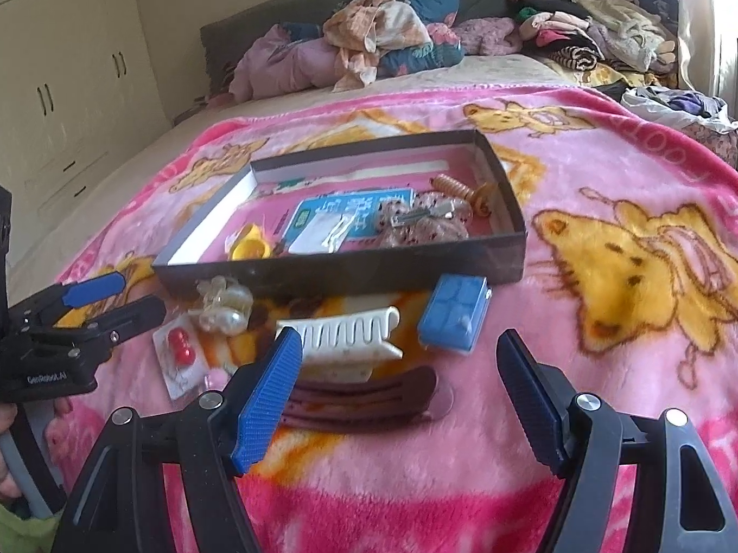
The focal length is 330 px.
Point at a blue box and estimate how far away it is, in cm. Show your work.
Location: (455, 315)
Endpoints: (427, 304), (483, 320)
Size in pixels = √((483 - 427)² + (320 - 304)²) = 58 px
Physical size ≈ 3.3 cm
Depth = focal length · physical size / size in pixels = 330 · 3.3 / 58 = 18.8 cm
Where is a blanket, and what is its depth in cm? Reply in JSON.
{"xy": [662, 288], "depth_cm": 17.3}
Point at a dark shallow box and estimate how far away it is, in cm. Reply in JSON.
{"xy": [494, 256], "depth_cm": 20.3}
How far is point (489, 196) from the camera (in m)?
0.278
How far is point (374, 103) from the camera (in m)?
0.695
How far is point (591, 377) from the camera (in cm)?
14.7
